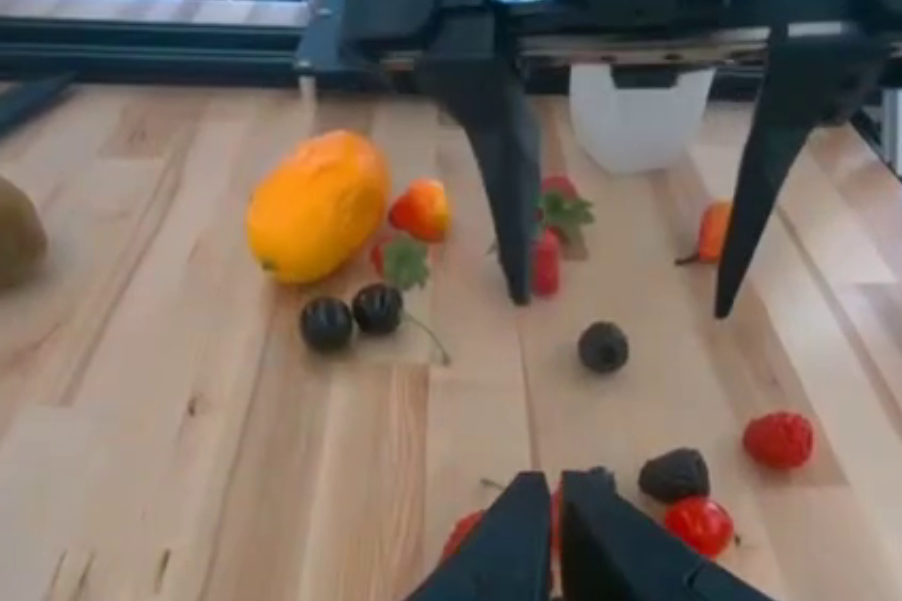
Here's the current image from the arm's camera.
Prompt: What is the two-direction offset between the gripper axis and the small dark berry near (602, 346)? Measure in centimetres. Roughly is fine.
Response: right by 4, down by 4

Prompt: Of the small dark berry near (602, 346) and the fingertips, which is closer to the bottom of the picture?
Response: the fingertips

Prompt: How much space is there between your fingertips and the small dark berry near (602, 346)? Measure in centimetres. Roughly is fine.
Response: 21

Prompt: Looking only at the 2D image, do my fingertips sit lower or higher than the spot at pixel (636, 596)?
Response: higher

